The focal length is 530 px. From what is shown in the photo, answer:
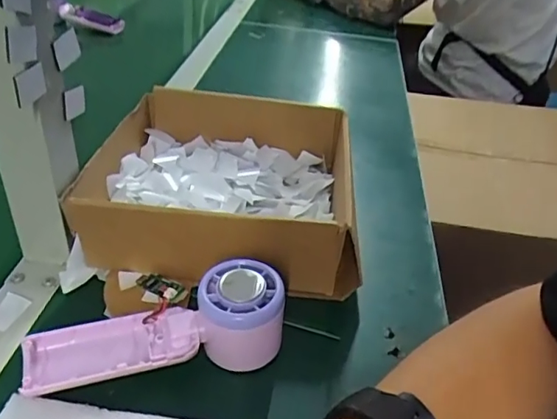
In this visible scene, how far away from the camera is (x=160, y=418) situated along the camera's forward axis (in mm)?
310

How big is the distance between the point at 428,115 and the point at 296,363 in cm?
64.0

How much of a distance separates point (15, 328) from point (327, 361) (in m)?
0.221

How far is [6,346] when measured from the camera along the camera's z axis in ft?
1.176

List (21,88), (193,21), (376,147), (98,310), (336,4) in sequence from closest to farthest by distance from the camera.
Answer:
1. (21,88)
2. (98,310)
3. (376,147)
4. (336,4)
5. (193,21)

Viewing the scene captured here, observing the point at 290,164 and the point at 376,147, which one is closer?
the point at 290,164

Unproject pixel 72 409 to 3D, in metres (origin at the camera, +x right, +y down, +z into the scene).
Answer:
(-0.122, 0.119, 0.312)

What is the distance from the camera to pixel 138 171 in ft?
1.646

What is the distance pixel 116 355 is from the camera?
0.347 meters

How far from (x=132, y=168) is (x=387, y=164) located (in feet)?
0.891

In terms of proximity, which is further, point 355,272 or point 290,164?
point 290,164

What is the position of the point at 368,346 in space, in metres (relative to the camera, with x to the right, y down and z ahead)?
(0.064, 0.098, 0.378)

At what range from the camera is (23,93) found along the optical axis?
340mm

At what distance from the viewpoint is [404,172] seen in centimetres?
58.3

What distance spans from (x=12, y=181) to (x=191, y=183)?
15.2 cm

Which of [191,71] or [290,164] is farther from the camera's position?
[191,71]

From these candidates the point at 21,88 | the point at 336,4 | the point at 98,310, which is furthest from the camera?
the point at 336,4

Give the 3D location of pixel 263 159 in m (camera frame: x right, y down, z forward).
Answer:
(-0.015, -0.050, 0.532)

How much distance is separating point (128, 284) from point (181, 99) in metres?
0.215

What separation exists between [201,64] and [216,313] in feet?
3.193

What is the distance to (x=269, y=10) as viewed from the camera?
1.029 metres

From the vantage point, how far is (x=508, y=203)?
79.4 centimetres

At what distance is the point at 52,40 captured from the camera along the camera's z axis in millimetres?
353
